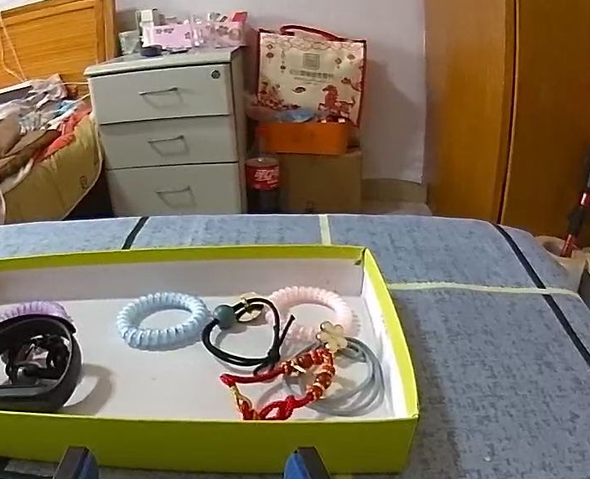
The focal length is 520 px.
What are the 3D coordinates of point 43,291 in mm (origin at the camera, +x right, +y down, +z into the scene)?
(-170, 32, 320)

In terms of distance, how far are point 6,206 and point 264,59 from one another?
0.945 meters

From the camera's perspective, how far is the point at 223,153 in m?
1.398

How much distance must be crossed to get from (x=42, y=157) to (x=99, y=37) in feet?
2.141

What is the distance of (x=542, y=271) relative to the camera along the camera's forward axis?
1.188ft

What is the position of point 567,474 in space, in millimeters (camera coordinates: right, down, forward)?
(130, 97, 194)

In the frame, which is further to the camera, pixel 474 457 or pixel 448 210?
pixel 448 210

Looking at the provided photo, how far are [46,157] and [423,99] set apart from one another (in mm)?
1256

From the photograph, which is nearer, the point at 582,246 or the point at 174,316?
the point at 174,316

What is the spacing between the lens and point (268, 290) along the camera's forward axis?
0.325 meters

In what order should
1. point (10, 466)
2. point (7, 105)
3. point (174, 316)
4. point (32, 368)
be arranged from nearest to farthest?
point (10, 466), point (32, 368), point (174, 316), point (7, 105)

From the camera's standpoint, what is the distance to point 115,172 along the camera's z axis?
4.613 feet

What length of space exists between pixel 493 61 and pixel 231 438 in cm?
105.7

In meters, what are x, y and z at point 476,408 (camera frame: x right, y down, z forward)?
(0.092, 0.078, 0.235)

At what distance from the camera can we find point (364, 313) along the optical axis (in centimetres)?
30.5

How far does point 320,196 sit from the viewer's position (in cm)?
169.7

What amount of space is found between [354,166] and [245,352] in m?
1.436

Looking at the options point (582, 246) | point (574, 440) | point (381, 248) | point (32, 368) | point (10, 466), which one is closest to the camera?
point (10, 466)

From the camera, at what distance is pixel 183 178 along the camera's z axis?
142.2 centimetres

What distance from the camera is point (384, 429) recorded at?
0.187 meters

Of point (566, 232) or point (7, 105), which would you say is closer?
point (566, 232)

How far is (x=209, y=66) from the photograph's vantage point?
4.200ft

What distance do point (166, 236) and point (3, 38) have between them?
1689mm
